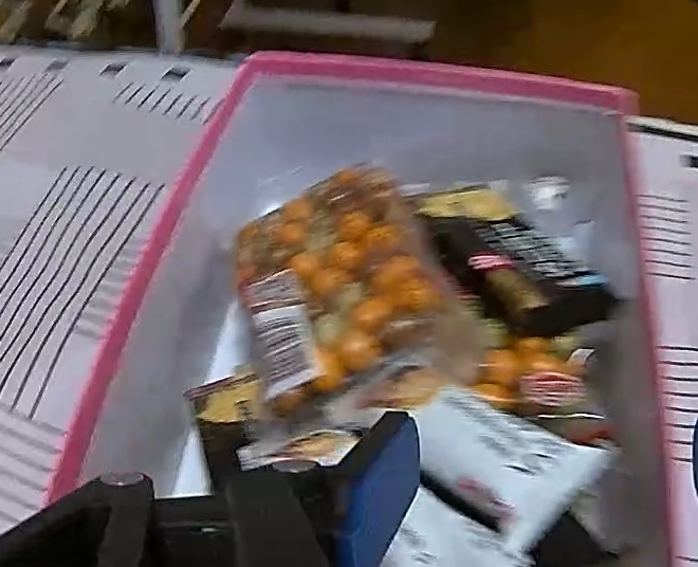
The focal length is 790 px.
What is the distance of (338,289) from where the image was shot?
32.8cm

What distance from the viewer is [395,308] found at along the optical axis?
0.308m

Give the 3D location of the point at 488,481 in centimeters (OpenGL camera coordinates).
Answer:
(4.1, -6.2, -23.9)

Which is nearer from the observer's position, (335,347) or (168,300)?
(335,347)

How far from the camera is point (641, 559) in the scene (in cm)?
24.5

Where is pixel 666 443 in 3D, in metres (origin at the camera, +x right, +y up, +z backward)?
(0.102, -0.054, -0.241)

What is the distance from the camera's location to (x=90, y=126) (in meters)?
0.527

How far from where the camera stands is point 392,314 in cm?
30.6

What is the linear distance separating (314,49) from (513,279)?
1.115 m

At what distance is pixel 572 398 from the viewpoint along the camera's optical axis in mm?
307

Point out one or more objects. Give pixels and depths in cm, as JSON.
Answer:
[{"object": "pink box", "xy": [434, 80], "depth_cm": 39.6}, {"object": "black bar packet", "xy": [518, 269], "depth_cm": 34.3}]

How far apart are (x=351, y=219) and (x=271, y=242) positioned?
39mm

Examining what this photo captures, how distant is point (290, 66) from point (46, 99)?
0.247m

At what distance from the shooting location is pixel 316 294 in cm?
33.0

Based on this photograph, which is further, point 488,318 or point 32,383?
point 32,383

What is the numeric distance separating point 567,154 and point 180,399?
23.7 cm

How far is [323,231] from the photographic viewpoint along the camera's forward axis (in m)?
0.364
